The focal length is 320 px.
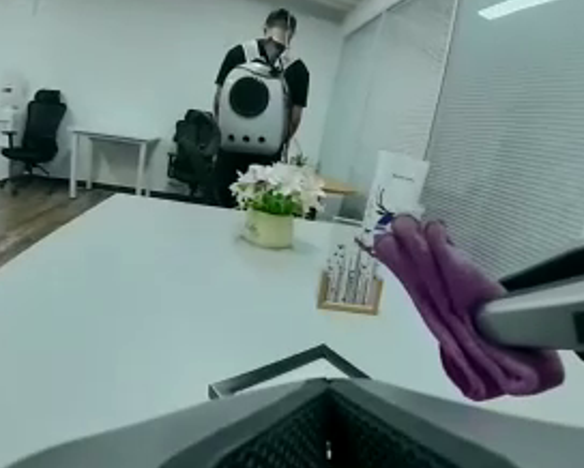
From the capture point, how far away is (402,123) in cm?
211.4

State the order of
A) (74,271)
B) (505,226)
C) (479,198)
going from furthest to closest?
(479,198), (505,226), (74,271)

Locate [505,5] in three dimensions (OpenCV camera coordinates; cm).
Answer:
(106.2, -116.1, 120.9)

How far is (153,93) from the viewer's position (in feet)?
12.168

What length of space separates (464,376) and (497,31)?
1.821 meters

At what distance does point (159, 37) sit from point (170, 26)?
0.188 metres

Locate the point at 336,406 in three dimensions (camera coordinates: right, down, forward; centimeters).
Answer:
(1.4, 5.8, 10.2)

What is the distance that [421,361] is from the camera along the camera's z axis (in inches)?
15.62

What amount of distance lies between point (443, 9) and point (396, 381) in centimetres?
231.3

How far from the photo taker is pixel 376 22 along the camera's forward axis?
270.3cm

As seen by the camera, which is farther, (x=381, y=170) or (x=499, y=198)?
(x=499, y=198)

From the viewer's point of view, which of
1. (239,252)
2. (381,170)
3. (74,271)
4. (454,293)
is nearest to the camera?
(454,293)

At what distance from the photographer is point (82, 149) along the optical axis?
12.422 ft

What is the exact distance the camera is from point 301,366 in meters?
0.347

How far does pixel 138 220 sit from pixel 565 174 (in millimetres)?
1399

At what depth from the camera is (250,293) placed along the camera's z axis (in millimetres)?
516

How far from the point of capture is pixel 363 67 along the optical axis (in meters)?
2.870

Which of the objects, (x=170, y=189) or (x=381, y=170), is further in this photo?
(x=170, y=189)

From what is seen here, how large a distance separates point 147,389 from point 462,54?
2030mm

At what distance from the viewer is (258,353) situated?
0.373 metres

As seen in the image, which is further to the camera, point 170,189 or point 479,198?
point 170,189

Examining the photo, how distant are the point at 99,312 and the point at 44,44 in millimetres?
4896

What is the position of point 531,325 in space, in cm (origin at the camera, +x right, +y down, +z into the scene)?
(12.6, 5.1, 14.4)
